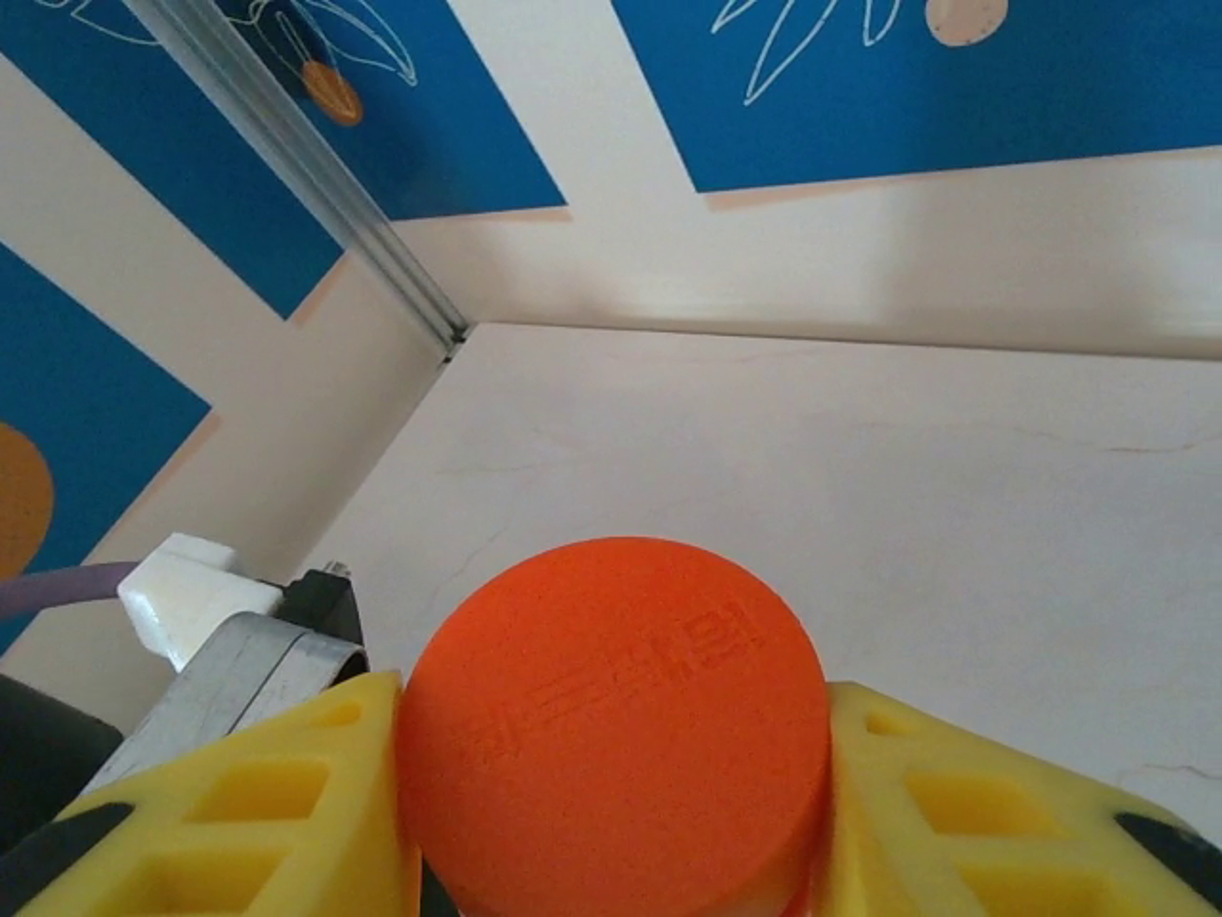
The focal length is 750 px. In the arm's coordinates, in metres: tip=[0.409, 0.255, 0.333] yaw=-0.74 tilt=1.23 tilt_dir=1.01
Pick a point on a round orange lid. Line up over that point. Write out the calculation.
Round orange lid: pixel (617, 740)
Where the gripper would land: (618, 726)
Gap right in the picture ≈ 0.005 m
Gap up in the picture ≈ -0.006 m
Picture right, in the arm's axes = (cos(yaw), sin(yaw)) = (cos(-0.74), sin(-0.74)) = (0.738, -0.674)
Picture up, in the arm's axes = (-sin(yaw), cos(yaw)) = (0.674, 0.738)
Move = gap right × picture right + gap up × picture up = 0.005 × (0.738, -0.674) + (-0.006) × (0.674, 0.738) = (0.000, -0.008) m
Target = tip + move = (0.409, 0.255) + (0.000, -0.008) = (0.409, 0.247) m
Length of the move = √(0.000² + (-0.008)²) = 0.008 m
Lined up before moving (within 0.02 m)? 0.008 < 0.02, so yes
